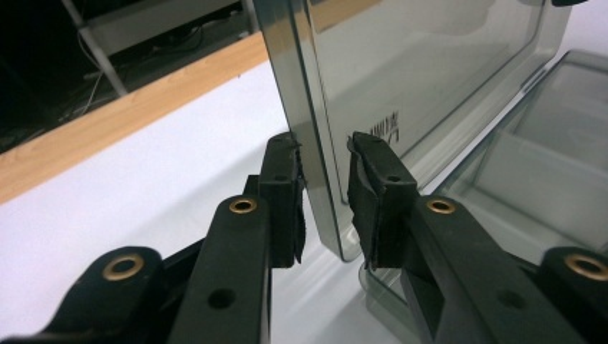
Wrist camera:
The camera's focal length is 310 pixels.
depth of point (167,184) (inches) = 8.0
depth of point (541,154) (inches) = 5.4
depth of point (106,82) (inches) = 61.6
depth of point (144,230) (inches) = 7.1
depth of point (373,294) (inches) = 4.0
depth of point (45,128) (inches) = 49.3
